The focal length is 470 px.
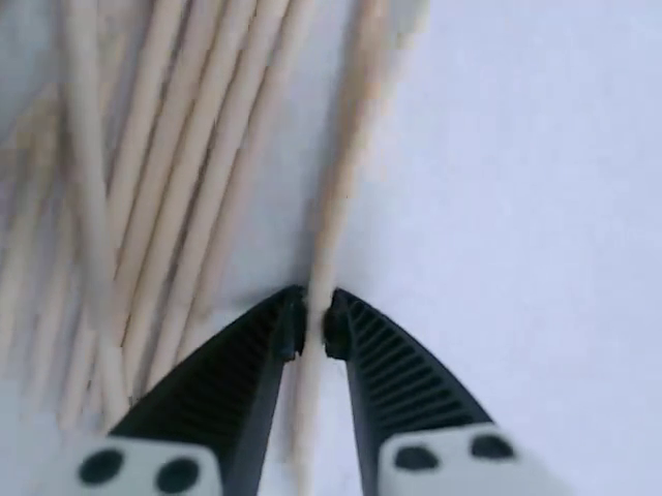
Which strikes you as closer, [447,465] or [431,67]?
[447,465]

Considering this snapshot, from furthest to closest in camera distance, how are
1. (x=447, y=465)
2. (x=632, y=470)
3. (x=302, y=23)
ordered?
1. (x=632, y=470)
2. (x=302, y=23)
3. (x=447, y=465)

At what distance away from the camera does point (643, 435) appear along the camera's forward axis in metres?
0.155

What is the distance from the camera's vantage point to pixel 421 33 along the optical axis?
0.105m

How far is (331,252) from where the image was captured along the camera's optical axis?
0.126 m

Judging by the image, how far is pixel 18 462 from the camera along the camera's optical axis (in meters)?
0.158

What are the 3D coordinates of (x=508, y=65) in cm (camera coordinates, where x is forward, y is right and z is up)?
(10.7, 4.2, 4.0)

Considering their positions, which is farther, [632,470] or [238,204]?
[632,470]

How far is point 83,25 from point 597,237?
0.134 m

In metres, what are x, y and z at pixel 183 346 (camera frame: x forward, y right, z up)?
(0.137, -0.041, -0.031)

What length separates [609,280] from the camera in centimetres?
13.1

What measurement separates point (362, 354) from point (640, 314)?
0.089 metres

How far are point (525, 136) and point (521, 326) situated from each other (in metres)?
0.056

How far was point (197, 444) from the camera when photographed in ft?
0.269

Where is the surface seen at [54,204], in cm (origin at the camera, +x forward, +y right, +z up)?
(11.8, -6.8, 1.0)

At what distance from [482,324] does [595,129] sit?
0.197 feet

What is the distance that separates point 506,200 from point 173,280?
0.299 ft

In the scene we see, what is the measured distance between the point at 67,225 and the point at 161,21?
0.185 ft

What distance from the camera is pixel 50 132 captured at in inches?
4.35

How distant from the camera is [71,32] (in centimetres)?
10.1

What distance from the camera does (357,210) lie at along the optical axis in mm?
123

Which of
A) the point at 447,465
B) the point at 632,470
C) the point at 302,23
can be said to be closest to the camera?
the point at 447,465

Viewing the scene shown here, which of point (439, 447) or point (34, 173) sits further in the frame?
point (34, 173)
